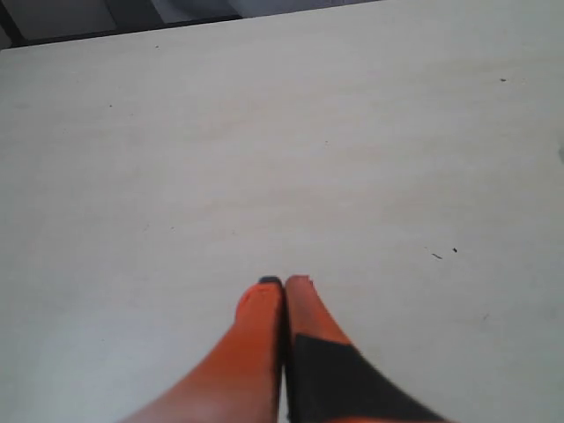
From the camera's point of view, is pixel (530,23) or pixel (175,240) farther away?
=> pixel (530,23)
Is pixel (243,25) more in the foreground than pixel (404,202)? Reply YES or NO.
=> NO
i need the depth for pixel (382,306)
Answer in centimetres. Digits only.
=> 37.8
I need to know if pixel (367,211) is closer than 100 cm to the camera. Reply YES or NO.
=> YES
Depth reading at pixel (325,298)? Answer in centimetres. Digits only.
=> 38.8
